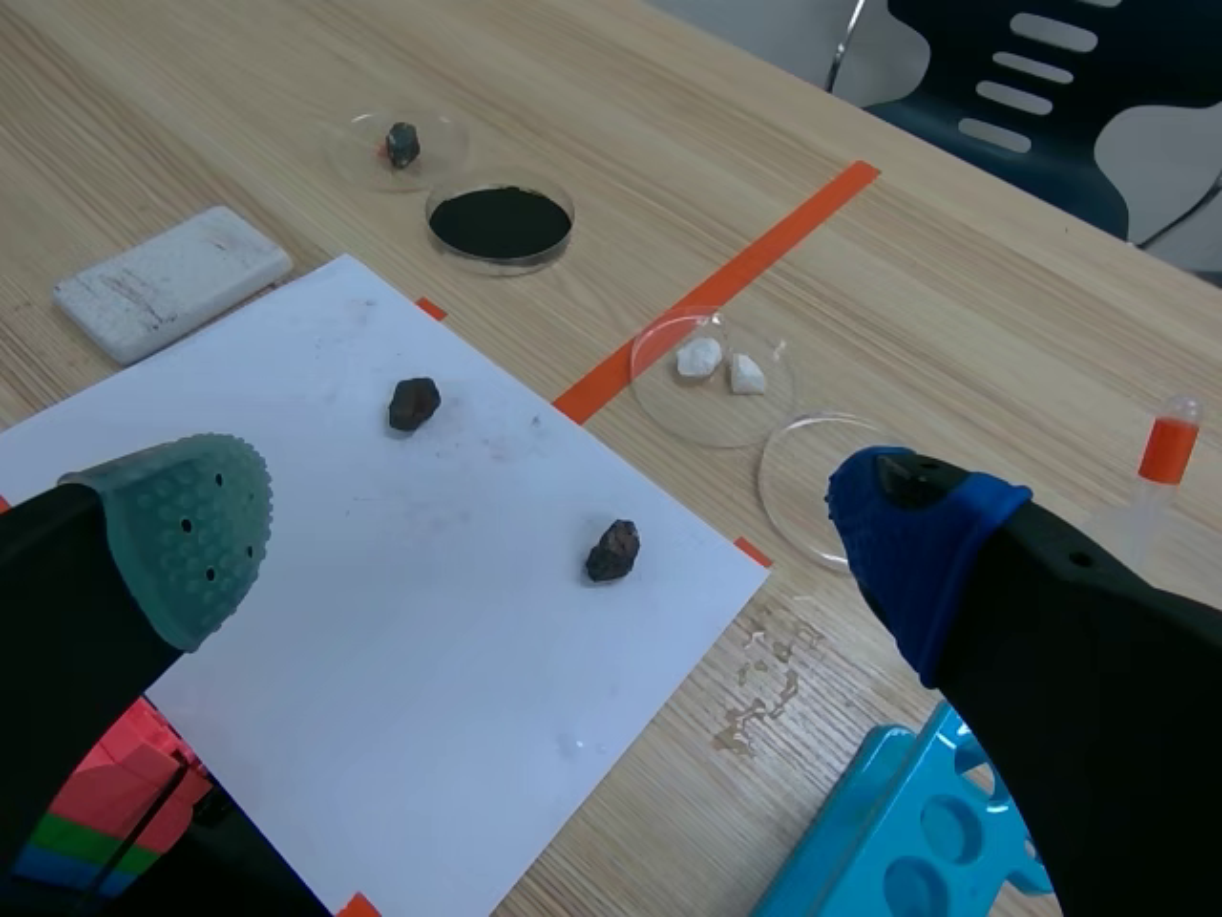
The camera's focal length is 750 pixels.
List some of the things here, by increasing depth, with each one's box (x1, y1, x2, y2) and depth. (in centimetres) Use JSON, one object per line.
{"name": "plastic tube with orange cap", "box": [1088, 395, 1203, 571], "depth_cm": 25.9}
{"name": "white paper sheet", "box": [0, 258, 766, 917], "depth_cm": 31.6}
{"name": "dark brown rock", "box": [586, 520, 640, 583], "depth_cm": 31.9}
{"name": "dark brown rock", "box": [388, 378, 441, 432], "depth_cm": 35.5}
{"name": "white eraser block", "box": [53, 206, 292, 365], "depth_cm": 37.5}
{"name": "clear glass petri dish", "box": [758, 411, 901, 571], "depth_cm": 38.0}
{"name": "clear glass petri dish", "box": [630, 309, 796, 447], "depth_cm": 39.1}
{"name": "white stone", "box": [678, 336, 722, 378], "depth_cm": 39.3}
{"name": "white stone", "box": [729, 353, 766, 395], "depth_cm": 39.3}
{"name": "clear glass petri dish", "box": [426, 166, 577, 277], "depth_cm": 45.8}
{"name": "dark brown rock", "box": [386, 122, 422, 170], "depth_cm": 47.2}
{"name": "clear glass petri dish", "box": [323, 111, 470, 193], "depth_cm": 48.6}
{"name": "dark blue plastic chair", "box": [867, 0, 1222, 239], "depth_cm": 106.7}

